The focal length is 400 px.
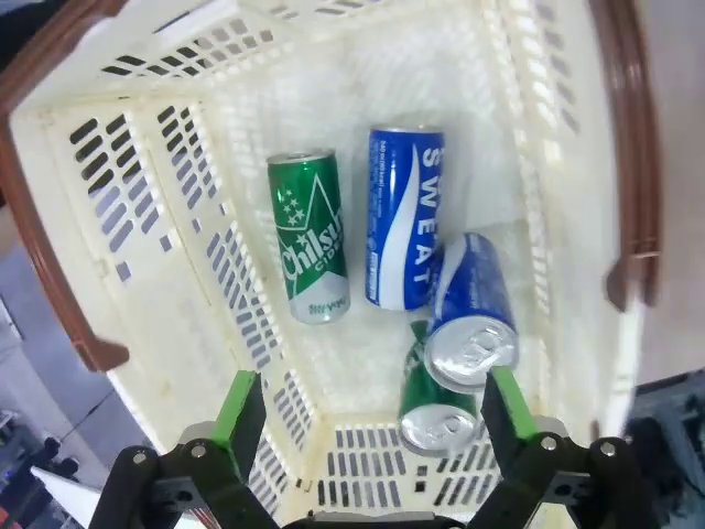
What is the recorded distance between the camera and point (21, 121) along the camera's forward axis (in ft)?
0.44

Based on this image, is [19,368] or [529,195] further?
[19,368]

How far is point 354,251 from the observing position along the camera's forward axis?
1.099ft

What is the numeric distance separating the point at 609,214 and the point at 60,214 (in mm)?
235

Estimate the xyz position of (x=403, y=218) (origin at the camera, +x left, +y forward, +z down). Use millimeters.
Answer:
(-35, 260, -34)

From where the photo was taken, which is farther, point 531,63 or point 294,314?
point 294,314

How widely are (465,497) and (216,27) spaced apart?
0.36 meters

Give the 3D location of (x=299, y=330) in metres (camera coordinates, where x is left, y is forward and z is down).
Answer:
(0.050, 0.381, 0.057)

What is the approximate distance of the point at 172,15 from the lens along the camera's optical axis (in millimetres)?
128

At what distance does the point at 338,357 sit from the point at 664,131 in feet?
1.19

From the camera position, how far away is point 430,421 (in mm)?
228

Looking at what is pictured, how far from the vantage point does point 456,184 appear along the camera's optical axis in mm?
293

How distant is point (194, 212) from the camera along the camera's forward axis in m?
0.28

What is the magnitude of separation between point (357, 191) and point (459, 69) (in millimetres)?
123

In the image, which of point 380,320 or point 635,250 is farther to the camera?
point 380,320

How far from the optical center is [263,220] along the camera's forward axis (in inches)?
13.40

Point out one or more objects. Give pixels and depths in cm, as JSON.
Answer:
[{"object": "green Chilsung can", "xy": [306, 249], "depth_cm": 28.8}, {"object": "blue Sweat can", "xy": [404, 215], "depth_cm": 25.9}]

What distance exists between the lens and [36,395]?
2120 mm
